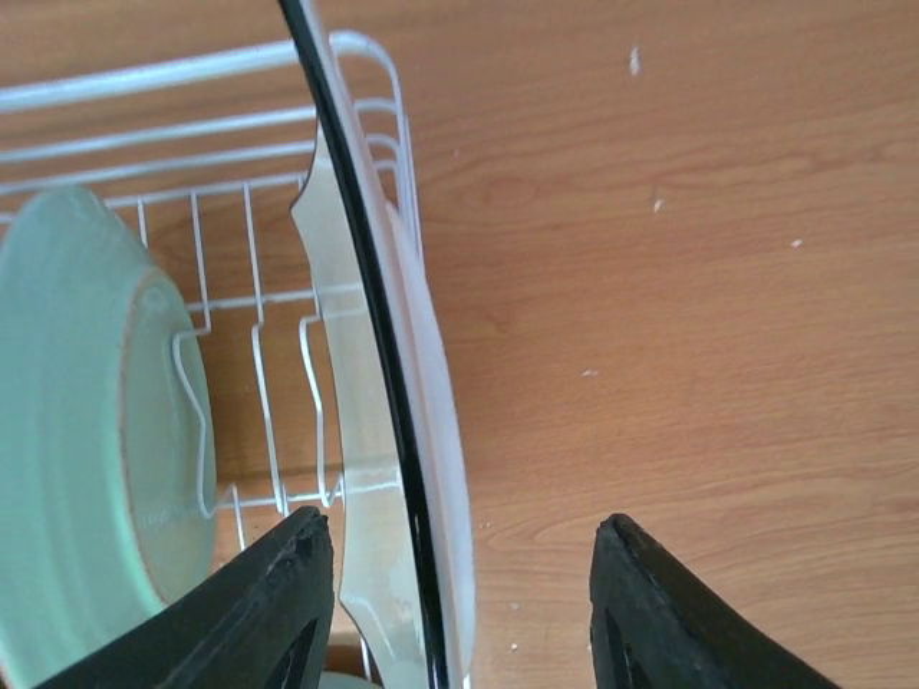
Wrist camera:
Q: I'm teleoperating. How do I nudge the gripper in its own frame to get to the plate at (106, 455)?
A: left: 104 mm, down: 30 mm, forward: 55 mm
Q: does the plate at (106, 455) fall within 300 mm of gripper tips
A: yes
